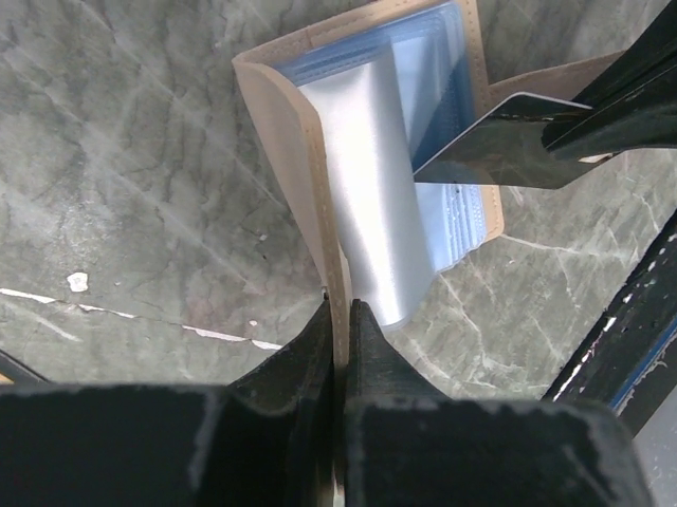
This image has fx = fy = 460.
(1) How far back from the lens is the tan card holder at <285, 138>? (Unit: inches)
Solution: 4.9 inches
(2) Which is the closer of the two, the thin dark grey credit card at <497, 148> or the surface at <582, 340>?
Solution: the thin dark grey credit card at <497, 148>
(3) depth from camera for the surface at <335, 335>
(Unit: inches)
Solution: 4.2 inches
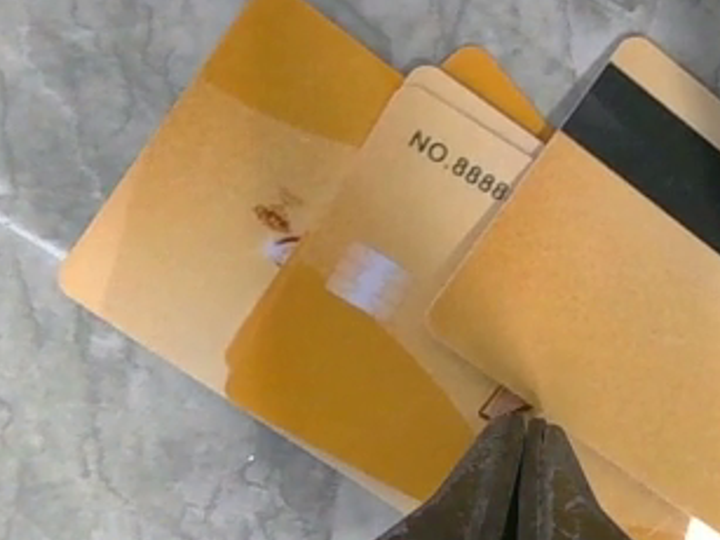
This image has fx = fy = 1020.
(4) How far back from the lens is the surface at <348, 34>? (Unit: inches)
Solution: 5.9 inches
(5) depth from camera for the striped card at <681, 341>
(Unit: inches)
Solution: 6.0 inches
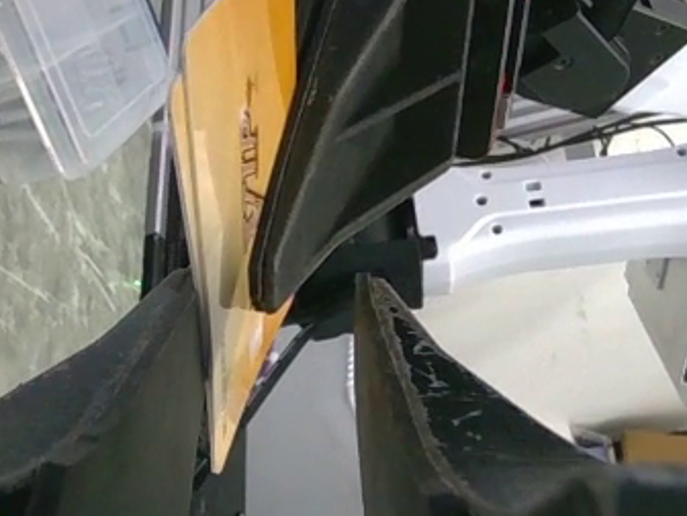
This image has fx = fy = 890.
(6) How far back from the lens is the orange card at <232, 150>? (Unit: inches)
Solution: 5.7 inches
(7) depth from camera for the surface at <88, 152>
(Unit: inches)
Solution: 14.9 inches
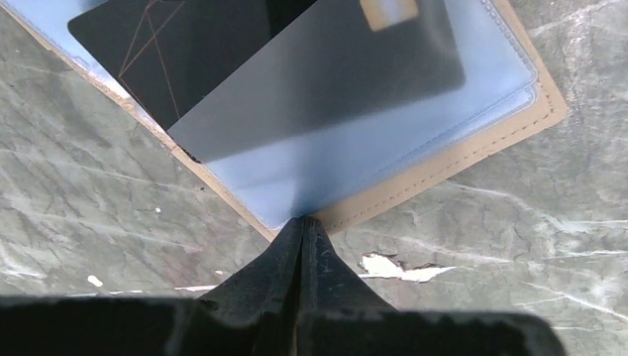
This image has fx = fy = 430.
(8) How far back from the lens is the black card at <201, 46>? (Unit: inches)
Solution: 4.3 inches
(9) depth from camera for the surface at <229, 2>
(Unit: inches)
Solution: 4.0 inches
